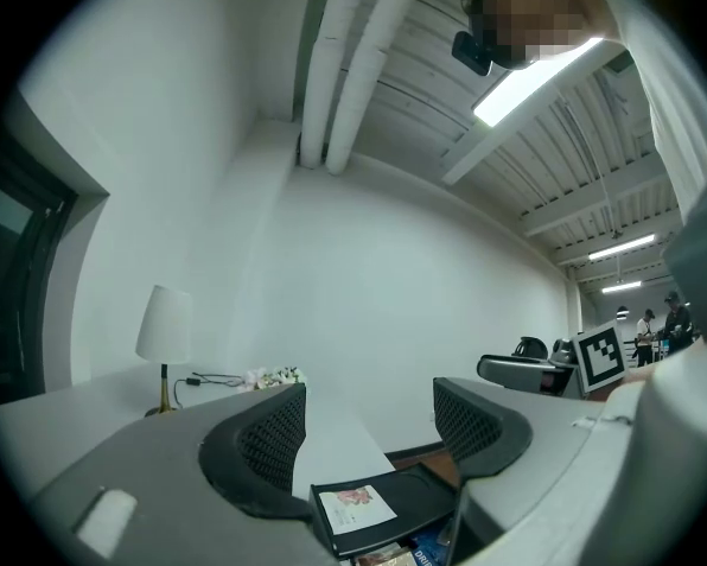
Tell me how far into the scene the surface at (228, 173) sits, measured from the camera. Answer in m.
Approximately 0.929 m
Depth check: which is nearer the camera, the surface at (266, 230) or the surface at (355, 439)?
The surface at (355, 439)
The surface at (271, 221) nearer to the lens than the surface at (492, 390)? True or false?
False
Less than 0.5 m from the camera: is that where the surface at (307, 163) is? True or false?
False
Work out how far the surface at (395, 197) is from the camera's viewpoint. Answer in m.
Approximately 1.449 m
